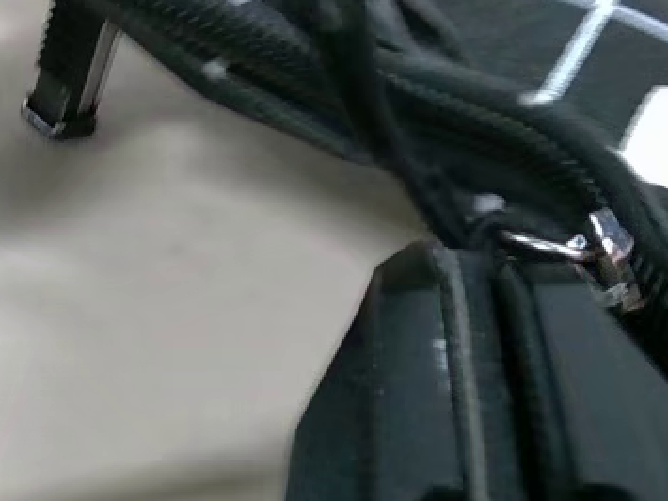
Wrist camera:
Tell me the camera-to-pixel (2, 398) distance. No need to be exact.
5 inches

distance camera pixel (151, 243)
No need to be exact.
6 inches

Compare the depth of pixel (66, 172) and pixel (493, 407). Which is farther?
pixel (66, 172)

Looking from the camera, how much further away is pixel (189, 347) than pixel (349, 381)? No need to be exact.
3 inches

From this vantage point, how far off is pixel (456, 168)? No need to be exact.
4 inches

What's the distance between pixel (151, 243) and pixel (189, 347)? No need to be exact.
1 inch

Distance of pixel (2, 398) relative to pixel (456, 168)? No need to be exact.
3 inches

